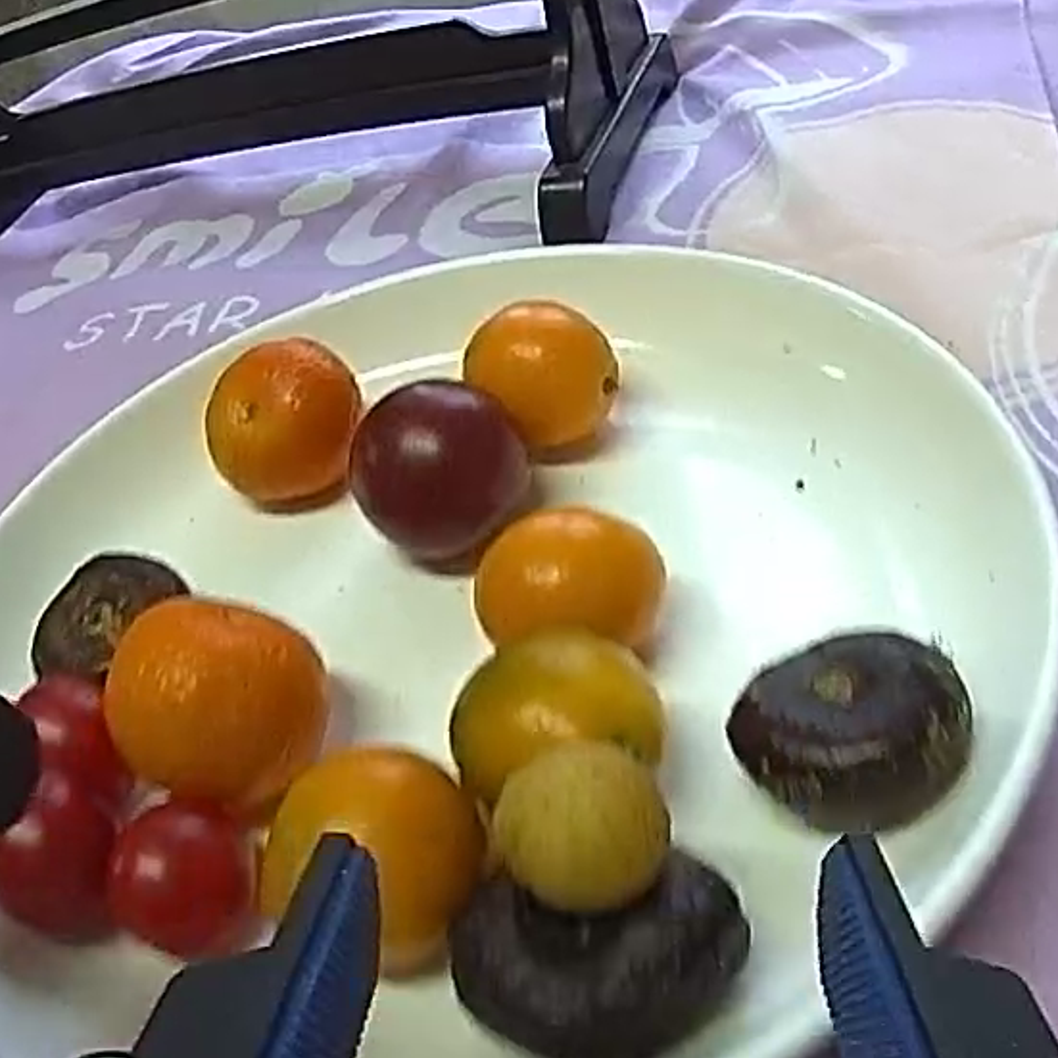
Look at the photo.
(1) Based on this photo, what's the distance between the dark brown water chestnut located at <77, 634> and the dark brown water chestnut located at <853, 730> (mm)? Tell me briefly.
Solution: 173 millimetres or so.
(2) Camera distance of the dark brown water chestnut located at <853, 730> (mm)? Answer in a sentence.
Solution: It's about 195 millimetres away.
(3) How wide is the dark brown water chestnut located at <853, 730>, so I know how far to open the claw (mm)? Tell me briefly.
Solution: roughly 39 millimetres
